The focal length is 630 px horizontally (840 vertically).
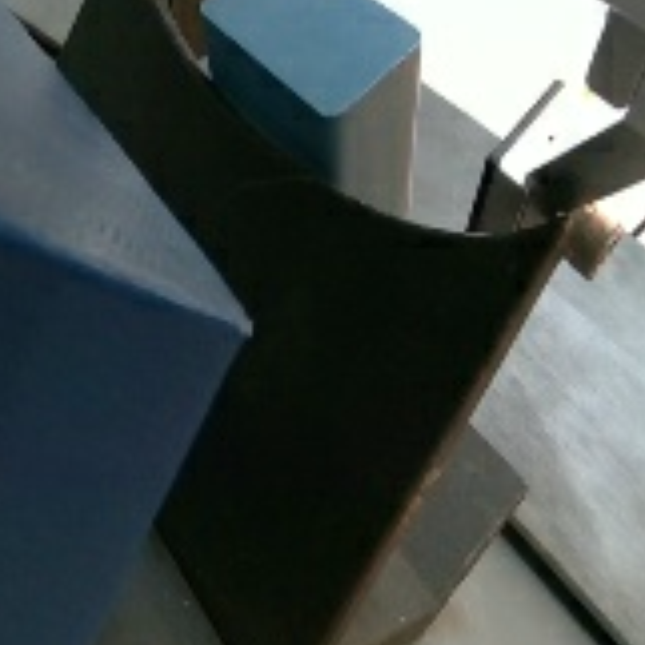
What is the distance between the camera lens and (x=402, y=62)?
0.11 m

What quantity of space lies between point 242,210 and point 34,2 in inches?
13.95

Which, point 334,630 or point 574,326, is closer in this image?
point 334,630

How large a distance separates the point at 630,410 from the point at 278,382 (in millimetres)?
290

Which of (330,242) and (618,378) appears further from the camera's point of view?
(618,378)

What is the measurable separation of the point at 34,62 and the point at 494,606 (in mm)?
210

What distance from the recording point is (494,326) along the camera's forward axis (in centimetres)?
9.6

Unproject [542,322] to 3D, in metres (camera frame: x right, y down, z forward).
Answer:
(0.127, 0.000, 0.372)

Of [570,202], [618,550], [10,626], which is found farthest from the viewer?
[618,550]

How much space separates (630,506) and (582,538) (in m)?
0.03

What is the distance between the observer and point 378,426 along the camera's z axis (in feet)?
0.34

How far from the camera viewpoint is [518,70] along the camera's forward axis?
1.872 feet

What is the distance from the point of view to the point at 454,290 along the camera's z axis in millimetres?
99

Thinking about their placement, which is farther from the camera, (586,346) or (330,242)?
(586,346)

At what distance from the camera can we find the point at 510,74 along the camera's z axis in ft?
1.88

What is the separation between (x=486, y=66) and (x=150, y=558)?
547 mm

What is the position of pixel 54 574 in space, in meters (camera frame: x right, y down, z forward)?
(-0.019, 0.014, 0.044)

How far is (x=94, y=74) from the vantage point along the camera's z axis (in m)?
0.14

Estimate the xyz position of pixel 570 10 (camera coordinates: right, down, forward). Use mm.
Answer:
(219, -207, 557)

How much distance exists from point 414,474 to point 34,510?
68 millimetres

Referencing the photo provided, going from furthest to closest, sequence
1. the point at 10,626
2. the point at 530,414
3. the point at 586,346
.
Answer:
the point at 586,346 → the point at 530,414 → the point at 10,626

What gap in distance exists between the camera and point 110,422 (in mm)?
41

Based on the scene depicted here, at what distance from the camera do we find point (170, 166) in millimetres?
129
